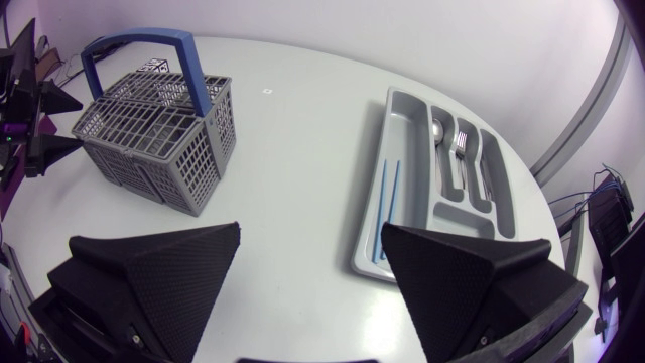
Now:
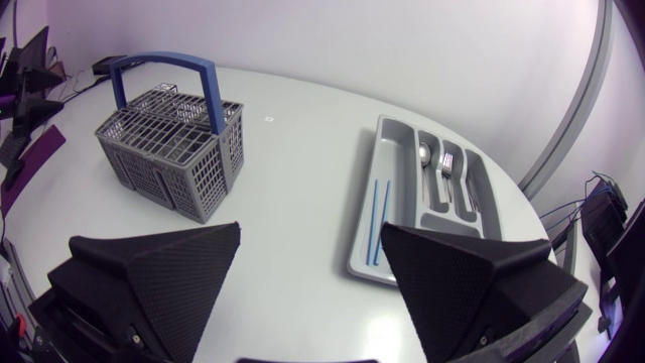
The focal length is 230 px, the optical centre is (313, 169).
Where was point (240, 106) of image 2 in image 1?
[227, 80]
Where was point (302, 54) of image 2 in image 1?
[304, 21]
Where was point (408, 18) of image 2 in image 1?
out of view
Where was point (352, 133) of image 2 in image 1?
[358, 105]
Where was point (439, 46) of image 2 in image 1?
[454, 16]
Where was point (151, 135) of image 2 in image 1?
[129, 126]
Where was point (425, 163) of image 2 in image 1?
[438, 142]
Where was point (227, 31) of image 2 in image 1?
[221, 0]
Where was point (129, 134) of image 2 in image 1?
[106, 128]
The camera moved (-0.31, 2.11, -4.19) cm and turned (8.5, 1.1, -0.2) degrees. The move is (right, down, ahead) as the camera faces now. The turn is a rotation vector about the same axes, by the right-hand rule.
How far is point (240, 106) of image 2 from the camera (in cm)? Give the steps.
Same point in image 1: (227, 80)
Lens distortion: too large to triangulate
Depth ≈ 31.2 cm
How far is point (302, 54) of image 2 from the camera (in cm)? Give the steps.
Same point in image 1: (304, 21)
Lens distortion: too large to triangulate
Depth ≈ 65.6 cm
